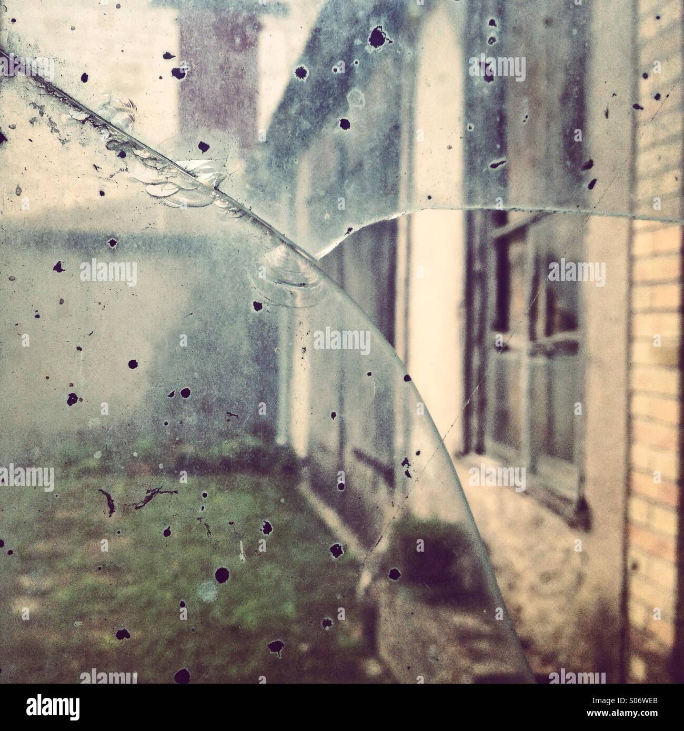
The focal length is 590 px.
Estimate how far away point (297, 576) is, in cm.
143.3
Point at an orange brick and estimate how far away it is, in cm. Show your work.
Pixel: (652, 543)
Edges: (627, 530), (676, 555)
Size in pixels = sqrt((676 - 627)^2 + (555 - 530)^2) = 55 px
Actual size: about 13.0 cm
Distance = focal length * actual size / size in pixels = 590 * 13.0 / 55 = 139.5 cm
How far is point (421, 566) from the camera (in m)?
1.433
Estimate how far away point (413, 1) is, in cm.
139.0
